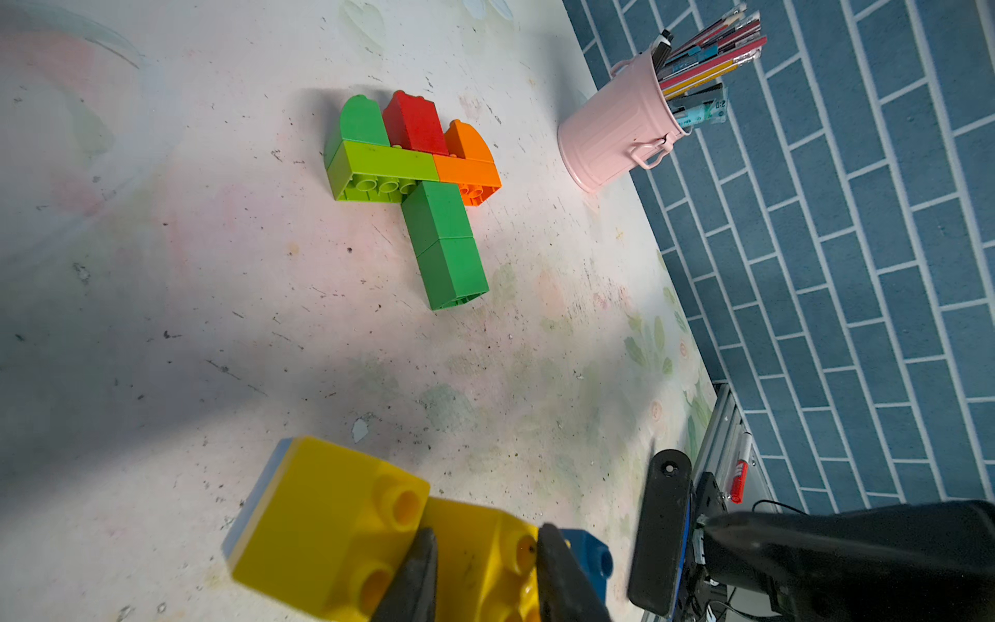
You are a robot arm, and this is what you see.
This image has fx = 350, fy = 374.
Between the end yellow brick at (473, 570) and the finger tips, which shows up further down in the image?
the end yellow brick at (473, 570)
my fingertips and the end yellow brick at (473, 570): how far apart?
15 mm
